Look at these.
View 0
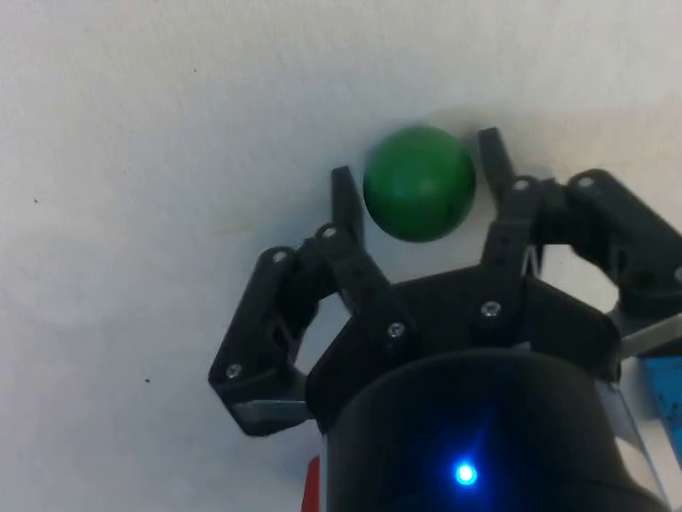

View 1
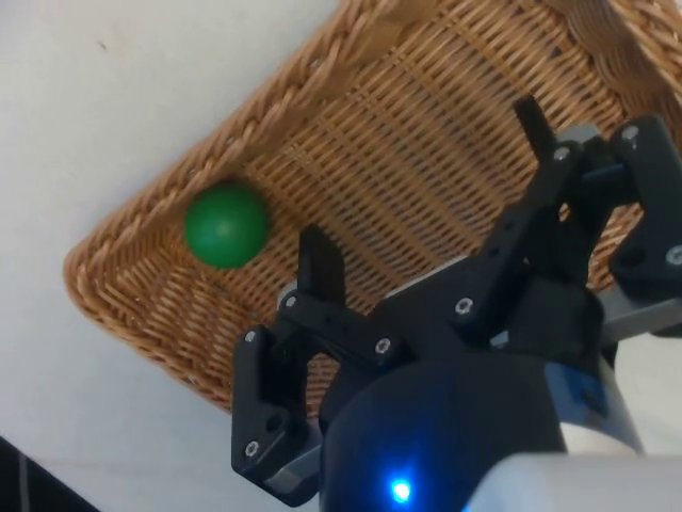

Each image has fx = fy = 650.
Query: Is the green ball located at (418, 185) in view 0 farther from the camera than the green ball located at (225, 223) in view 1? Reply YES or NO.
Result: NO
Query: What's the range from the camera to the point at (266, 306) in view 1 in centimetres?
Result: 39.9cm
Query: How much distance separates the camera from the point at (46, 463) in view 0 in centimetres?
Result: 40.3cm
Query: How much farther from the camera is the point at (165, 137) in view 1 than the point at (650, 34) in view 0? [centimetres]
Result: 10.8cm
